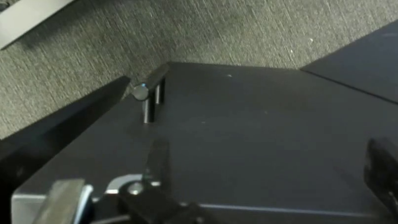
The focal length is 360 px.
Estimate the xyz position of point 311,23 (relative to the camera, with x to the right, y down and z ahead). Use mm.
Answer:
(292, -228, 934)

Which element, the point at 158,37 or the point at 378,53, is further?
the point at 158,37

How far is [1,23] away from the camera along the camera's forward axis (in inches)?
36.14

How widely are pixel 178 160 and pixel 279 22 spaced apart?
31.89 inches

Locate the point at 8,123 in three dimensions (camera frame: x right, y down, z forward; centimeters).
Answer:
(-54.2, 3.4, 104.5)

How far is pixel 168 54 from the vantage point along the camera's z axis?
98.5cm

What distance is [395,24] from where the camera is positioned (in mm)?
829

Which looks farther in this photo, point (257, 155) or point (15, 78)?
point (15, 78)

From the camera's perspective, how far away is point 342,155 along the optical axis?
9.07 inches

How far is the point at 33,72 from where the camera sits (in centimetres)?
101.2

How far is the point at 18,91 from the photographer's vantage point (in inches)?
40.36

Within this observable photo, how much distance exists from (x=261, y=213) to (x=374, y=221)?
4.9 cm

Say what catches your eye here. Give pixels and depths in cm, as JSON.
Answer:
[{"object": "carpet", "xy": [215, 10], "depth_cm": 95.1}]

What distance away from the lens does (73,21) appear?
98.0 cm

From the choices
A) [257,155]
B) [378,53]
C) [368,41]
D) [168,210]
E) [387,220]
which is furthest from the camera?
[368,41]

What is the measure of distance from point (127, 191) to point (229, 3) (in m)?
0.89

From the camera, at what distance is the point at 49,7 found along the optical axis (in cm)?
90.4

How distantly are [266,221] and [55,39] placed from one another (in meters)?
0.96
